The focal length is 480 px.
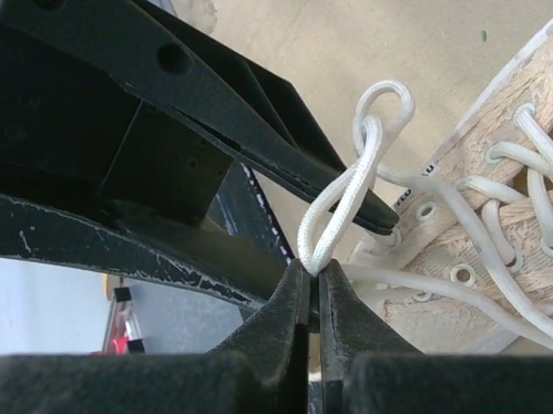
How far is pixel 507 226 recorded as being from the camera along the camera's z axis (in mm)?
148

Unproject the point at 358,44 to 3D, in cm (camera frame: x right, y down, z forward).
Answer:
(5.3, -10.4, 30.6)

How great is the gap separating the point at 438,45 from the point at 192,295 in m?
0.45

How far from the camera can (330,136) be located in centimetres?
34.0

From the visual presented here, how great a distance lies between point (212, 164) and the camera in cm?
18.5

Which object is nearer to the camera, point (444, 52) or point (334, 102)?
point (444, 52)

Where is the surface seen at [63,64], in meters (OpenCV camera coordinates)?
(-0.060, -0.040, 0.143)

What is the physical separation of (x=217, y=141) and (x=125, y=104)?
36mm

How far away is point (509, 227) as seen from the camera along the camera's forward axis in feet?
0.49

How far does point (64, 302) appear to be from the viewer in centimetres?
249.9

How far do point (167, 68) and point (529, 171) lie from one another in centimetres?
11.5

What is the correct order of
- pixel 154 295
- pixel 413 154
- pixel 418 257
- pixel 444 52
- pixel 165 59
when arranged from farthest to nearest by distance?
pixel 154 295 > pixel 413 154 > pixel 444 52 > pixel 418 257 > pixel 165 59

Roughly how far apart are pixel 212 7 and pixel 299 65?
18.6 cm

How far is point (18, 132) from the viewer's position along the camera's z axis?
0.478ft

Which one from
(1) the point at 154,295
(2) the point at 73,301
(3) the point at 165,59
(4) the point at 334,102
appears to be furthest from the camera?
(2) the point at 73,301

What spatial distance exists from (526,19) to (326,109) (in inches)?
6.20

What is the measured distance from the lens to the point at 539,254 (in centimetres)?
14.3

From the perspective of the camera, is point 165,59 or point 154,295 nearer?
point 165,59

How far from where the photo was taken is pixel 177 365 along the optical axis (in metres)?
0.04

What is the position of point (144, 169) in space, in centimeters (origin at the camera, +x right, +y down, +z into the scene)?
(-4.5, -1.3, 17.1)

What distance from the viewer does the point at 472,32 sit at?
22.9cm

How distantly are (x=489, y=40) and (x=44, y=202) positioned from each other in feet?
0.65

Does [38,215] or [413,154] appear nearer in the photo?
[38,215]
